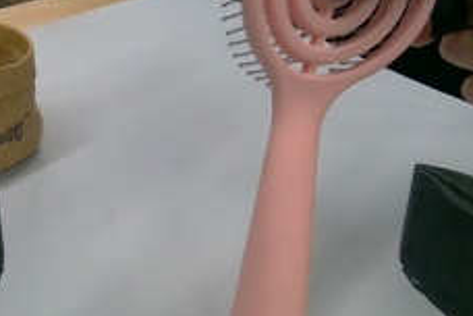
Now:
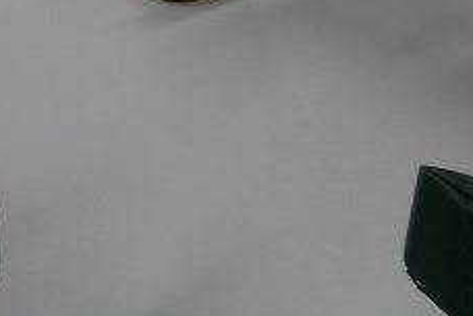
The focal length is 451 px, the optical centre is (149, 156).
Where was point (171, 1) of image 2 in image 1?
out of view
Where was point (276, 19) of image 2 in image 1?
[69, 202]
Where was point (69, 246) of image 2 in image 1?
out of view
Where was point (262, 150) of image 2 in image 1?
out of view
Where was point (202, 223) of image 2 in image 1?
out of view
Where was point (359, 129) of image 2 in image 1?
out of view
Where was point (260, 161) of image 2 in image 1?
out of view
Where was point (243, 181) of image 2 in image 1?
out of view
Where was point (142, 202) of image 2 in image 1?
out of view
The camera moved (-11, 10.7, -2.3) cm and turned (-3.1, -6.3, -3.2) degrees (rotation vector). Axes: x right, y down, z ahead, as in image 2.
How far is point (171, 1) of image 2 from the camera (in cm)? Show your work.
Match in image 1: out of view, so can't triangulate
Depth ≈ 32.5 cm
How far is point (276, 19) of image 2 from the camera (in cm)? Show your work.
Match in image 1: (69, 202)
Lens distortion: small
With the camera's turn undone = (69, 202) rotated by (3.1, 6.3, 3.2) degrees = (118, 174)
Disparity in x = 118 − 276 = -158 px
Pixels from centre = 118 − 149 = -31 px
Depth = (focal length × move right − pixels from centre × move ahead) / disparity = (451 × (-11) − (-31) × (-2.3)) / (-158) = (-4961 − 71.3) / (-158) = -5032.3 / (-158) = 31.9 cm
